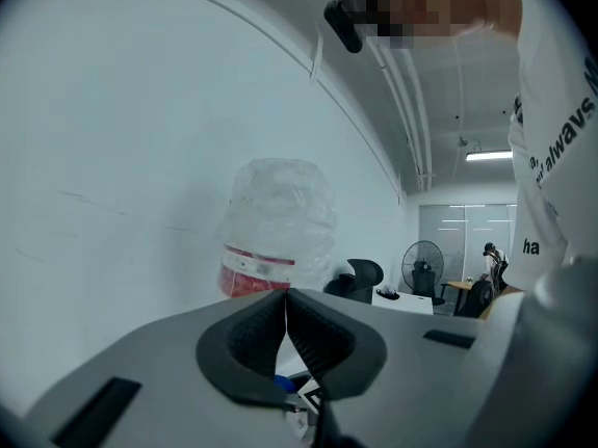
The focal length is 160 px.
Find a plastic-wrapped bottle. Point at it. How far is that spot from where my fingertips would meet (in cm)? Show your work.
Where the fingertips would meet: pixel (294, 284), depth: about 11.0 cm
Plastic-wrapped bottle: pixel (280, 219), depth: about 25.4 cm
Ahead = object depth - fingertip depth = 25.4 - 11.0 = 14.4 cm
Right of the fingertips: about -1.3 cm
Down from the fingertips: about -4.1 cm
Total distance = sqrt(ahead^2 + right^2 + down^2) = sqrt(14.4^2 + (-1.3)^2 + (-4.1)^2) = 15.0 cm
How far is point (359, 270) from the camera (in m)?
0.74
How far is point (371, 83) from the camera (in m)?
1.39
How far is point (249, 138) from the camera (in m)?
0.48
